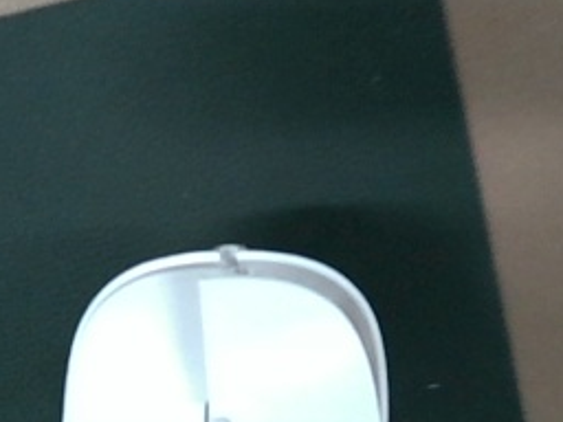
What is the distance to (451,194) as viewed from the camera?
196 mm

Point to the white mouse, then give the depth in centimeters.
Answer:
[225, 403], 13.5 centimeters

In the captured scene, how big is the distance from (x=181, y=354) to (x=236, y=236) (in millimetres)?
63

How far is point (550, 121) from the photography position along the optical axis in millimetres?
194

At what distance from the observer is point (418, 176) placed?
19.5 cm

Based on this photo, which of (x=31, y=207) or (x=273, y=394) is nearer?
(x=273, y=394)

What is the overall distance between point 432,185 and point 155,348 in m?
0.08

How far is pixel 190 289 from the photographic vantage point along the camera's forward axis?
0.448ft

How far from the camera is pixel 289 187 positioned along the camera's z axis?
19.5cm

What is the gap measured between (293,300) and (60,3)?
0.10m

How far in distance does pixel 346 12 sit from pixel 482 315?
0.253 ft

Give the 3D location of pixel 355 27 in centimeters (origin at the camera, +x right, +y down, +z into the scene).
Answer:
(1.6, -4.1, 18.8)

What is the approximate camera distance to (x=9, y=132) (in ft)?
0.63

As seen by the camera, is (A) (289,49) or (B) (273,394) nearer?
(B) (273,394)

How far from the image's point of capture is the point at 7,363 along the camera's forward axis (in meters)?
0.20

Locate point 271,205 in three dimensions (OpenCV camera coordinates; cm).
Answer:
(-0.2, -0.1, 19.6)

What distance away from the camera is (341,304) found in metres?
0.14
